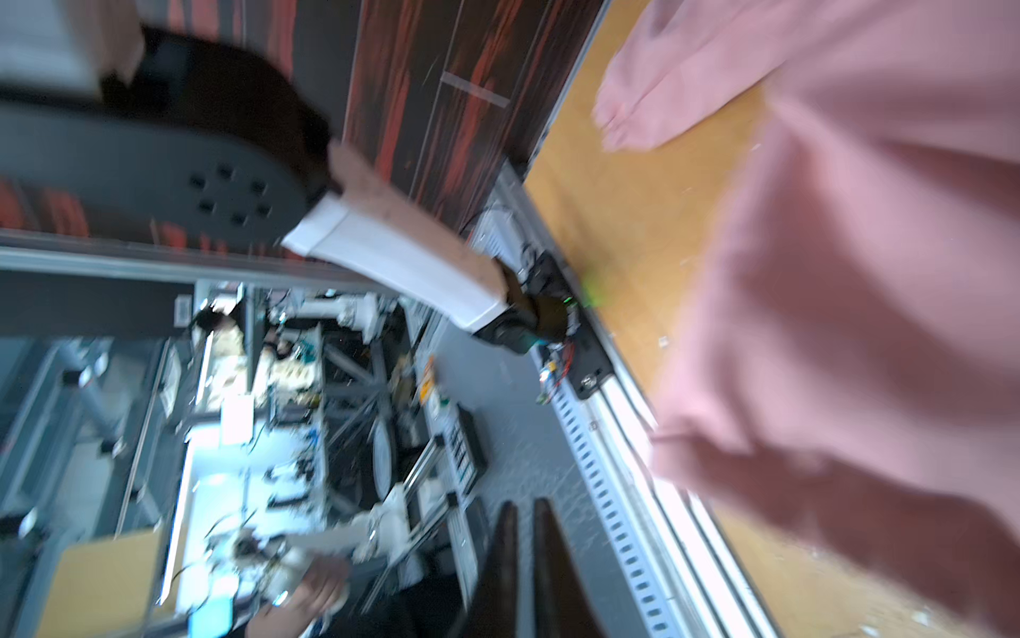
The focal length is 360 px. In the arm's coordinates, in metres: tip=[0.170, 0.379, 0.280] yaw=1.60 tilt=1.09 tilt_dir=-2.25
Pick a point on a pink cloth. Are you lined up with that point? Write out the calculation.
Pink cloth: pixel (880, 120)
Spot straight below the gripper: (840, 427)
Gap right in the image ~ 0.043 m
Gap up in the image ~ 0.194 m
Image right, in the arm's axes = (cos(yaw), sin(yaw)) = (cos(1.60), sin(1.60)) = (-0.029, 1.000)
Image up, in the arm's axes = (-sin(yaw), cos(yaw)) = (-1.000, -0.029)
Move = gap right * image right + gap up * image up = 0.043 * (-0.029, 1.000) + 0.194 * (-1.000, -0.029) = (-0.195, 0.037) m
New position = tip + move = (0.170, 0.379) + (-0.195, 0.037) = (-0.025, 0.416) m
Distance to move = sqrt((-0.195)**2 + 0.037**2) = 0.198 m
Lined up (within 0.02 m)? 0.198 >= 0.02, so no
